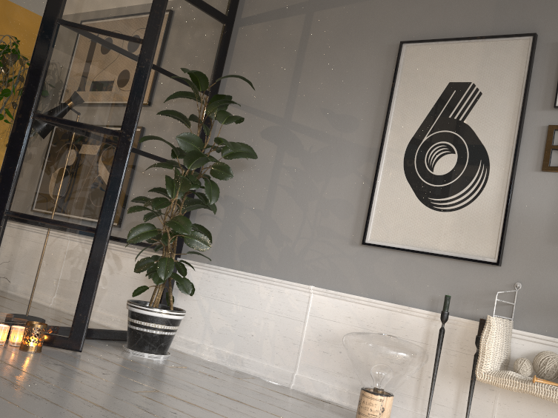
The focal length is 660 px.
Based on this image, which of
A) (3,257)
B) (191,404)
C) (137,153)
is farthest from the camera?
(137,153)

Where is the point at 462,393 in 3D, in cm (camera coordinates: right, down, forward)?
(91, 91, 324)

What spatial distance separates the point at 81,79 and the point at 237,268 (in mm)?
1518

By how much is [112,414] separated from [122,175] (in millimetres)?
1537

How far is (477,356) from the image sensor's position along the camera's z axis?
10.2 ft

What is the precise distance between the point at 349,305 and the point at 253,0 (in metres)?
2.38

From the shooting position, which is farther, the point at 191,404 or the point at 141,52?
the point at 141,52

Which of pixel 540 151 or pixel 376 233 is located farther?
pixel 376 233

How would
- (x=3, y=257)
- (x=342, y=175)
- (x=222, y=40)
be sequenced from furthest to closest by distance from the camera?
1. (x=222, y=40)
2. (x=342, y=175)
3. (x=3, y=257)

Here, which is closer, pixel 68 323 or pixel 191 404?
pixel 191 404

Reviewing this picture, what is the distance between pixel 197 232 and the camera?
12.7ft

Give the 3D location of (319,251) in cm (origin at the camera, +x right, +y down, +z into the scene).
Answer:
(24, 25, 395)

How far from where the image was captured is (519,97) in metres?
3.33

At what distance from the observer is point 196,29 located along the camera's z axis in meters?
4.57

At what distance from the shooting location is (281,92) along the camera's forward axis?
14.4 ft

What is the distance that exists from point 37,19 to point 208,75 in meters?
2.74

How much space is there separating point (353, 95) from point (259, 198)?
913 millimetres

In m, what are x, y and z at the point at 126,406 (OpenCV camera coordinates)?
(-0.60, 0.78, 2.67)

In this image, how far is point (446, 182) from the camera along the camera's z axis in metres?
3.50

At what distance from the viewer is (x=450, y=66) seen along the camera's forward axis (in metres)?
3.62

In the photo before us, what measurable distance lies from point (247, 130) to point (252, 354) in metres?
1.50

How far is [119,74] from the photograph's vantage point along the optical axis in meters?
3.74

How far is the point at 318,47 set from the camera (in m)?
4.28
